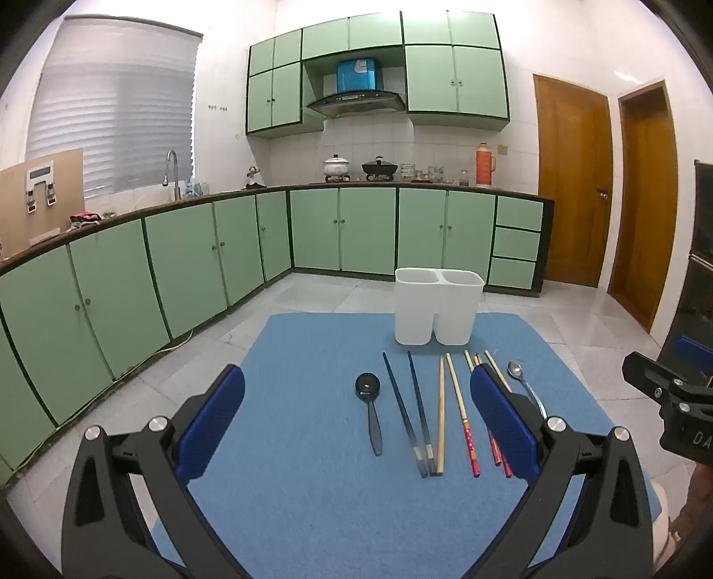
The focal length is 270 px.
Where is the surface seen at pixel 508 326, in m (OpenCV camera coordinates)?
(0.325, 0.074, 0.528)

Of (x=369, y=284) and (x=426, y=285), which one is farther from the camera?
(x=369, y=284)

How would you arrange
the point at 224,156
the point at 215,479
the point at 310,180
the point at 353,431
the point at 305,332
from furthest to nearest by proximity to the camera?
the point at 310,180 → the point at 224,156 → the point at 305,332 → the point at 353,431 → the point at 215,479

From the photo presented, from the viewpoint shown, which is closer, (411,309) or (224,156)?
(411,309)

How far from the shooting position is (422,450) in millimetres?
273

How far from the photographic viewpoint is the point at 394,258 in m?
2.134

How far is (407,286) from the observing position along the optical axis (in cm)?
42.9

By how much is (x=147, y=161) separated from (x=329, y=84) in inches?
74.28

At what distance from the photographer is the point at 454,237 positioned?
6.299 ft

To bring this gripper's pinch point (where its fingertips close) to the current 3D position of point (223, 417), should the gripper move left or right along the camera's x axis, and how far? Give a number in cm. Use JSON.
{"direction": "left", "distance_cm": 4.9}

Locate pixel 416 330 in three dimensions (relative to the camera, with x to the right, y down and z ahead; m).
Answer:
(0.101, 0.067, 0.466)

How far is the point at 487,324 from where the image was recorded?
53.6cm

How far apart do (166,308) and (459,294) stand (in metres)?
1.420

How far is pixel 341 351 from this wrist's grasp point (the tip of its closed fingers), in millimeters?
345

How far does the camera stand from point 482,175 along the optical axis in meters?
1.723

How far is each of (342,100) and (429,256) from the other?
4.819 feet

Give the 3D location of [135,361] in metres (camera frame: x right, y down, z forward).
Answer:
(-1.126, 0.352, 1.011)

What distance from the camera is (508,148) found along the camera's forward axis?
6.388ft

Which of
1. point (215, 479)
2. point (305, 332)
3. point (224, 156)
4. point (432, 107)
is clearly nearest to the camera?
point (215, 479)

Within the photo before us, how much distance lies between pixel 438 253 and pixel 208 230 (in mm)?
1608

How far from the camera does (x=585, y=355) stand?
3.721 feet

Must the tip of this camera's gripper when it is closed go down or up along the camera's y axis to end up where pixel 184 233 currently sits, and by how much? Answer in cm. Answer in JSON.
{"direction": "up", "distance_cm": 35.8}

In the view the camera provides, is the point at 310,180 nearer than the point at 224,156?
No

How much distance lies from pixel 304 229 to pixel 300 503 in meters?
2.244

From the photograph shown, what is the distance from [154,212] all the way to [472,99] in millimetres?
2188

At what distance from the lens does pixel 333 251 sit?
2285 millimetres

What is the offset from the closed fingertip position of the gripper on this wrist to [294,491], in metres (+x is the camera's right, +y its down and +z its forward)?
(-0.066, 0.171, 0.092)
